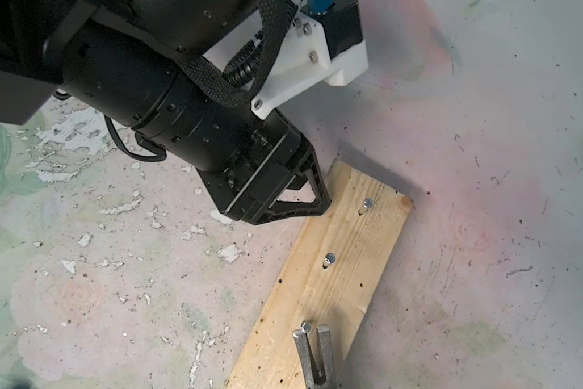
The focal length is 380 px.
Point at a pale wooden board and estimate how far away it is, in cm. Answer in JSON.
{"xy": [321, 295], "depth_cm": 32.1}
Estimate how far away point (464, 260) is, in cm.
37.3
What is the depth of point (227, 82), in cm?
20.3
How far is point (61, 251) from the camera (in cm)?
35.3
